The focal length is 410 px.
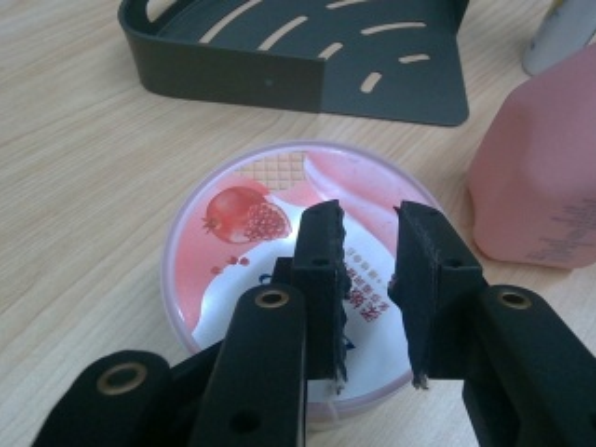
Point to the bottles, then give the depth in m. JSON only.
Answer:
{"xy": [585, 155], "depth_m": 0.143}

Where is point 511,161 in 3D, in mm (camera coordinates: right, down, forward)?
(94, -27, 170)

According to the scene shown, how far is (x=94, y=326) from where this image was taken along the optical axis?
18.9 cm

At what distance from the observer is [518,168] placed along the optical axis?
164 mm

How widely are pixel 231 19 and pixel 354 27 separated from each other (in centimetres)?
9.3

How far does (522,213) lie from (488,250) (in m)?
0.035

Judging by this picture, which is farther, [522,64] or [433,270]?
[522,64]

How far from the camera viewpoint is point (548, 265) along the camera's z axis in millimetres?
201

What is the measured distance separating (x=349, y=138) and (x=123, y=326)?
0.161 m

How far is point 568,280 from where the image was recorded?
8.01 inches

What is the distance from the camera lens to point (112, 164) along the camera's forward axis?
0.776 ft

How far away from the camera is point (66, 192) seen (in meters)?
0.226

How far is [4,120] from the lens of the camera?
0.252 meters

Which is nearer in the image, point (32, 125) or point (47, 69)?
point (32, 125)

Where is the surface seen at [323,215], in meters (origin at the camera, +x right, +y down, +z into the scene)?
(0.006, -0.002, 0.098)

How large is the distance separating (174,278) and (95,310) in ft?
0.293

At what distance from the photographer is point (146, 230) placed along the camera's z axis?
21.5 centimetres

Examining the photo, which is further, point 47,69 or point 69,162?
point 47,69
